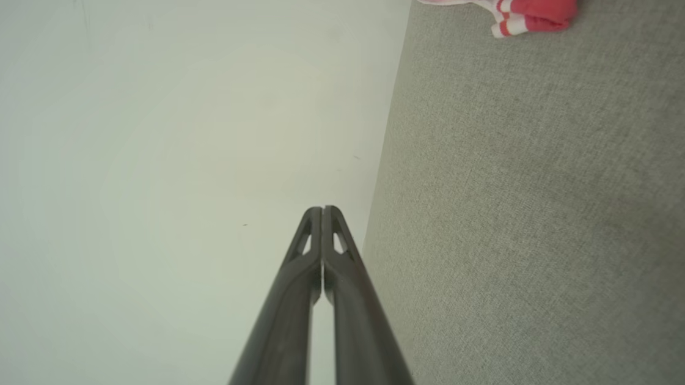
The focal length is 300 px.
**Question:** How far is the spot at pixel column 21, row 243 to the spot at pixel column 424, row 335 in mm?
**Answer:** around 688 mm

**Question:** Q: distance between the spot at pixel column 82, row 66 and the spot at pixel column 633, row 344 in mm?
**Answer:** around 654 mm

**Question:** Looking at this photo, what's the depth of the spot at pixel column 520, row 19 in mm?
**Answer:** around 172 mm

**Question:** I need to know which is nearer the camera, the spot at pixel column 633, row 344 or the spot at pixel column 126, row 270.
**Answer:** the spot at pixel column 633, row 344

